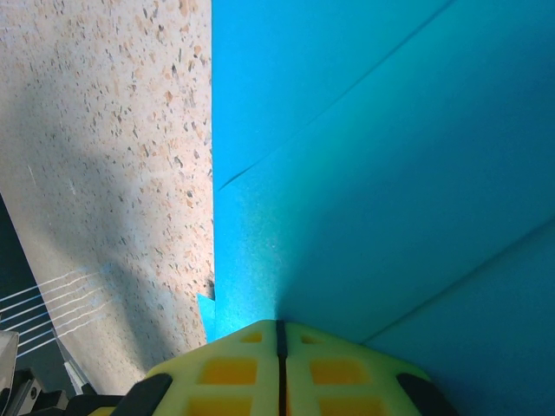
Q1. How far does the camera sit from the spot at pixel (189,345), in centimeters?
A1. 15.0 cm

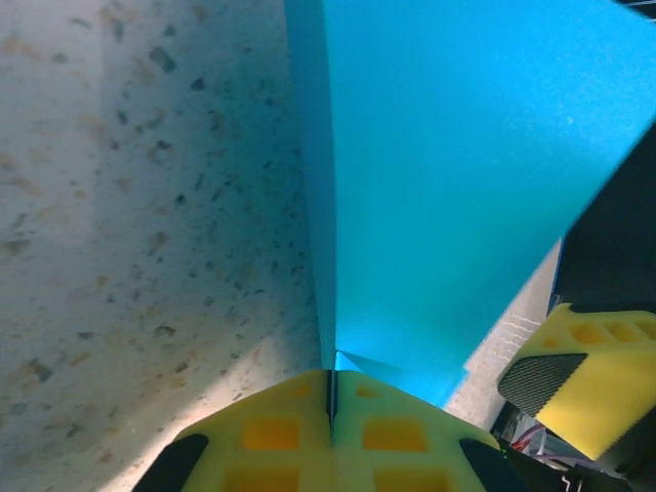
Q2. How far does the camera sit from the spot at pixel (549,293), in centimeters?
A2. 51.7 cm

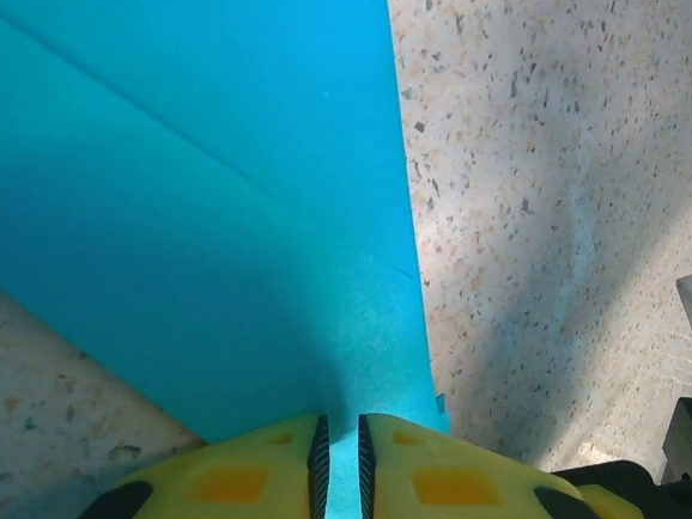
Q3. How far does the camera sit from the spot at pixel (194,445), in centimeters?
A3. 7.6 cm

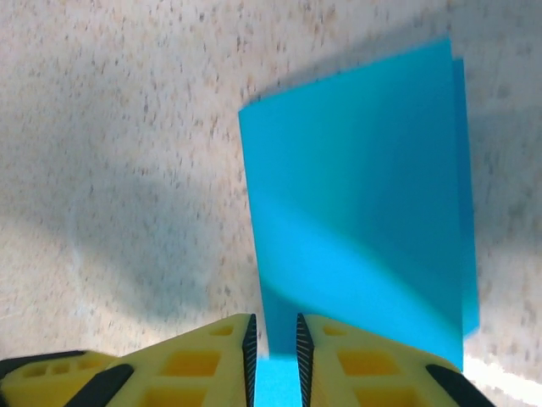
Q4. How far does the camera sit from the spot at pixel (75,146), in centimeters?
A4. 24.5 cm

